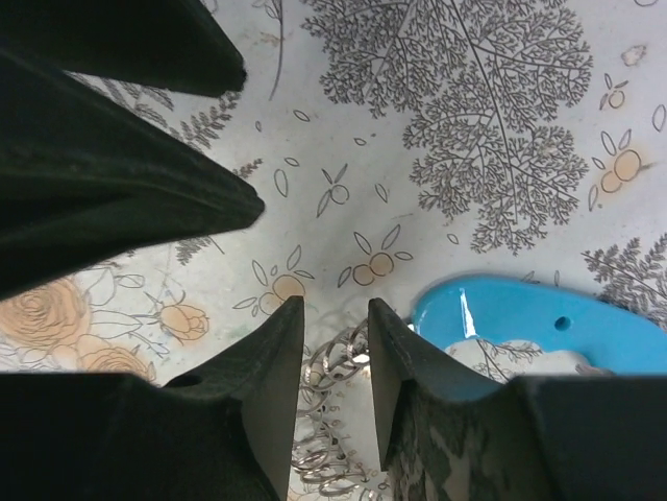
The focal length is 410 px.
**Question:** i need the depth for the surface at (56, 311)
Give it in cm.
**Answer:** The camera is 15.6cm from the surface at (56, 311).

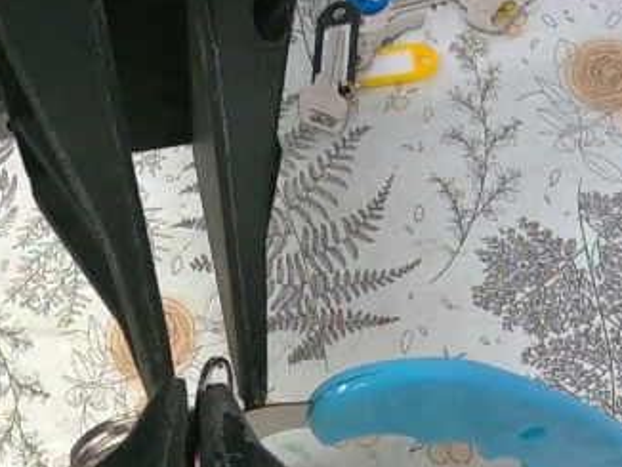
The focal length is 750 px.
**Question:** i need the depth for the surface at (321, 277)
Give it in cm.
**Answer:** The camera is 32.6cm from the surface at (321, 277).

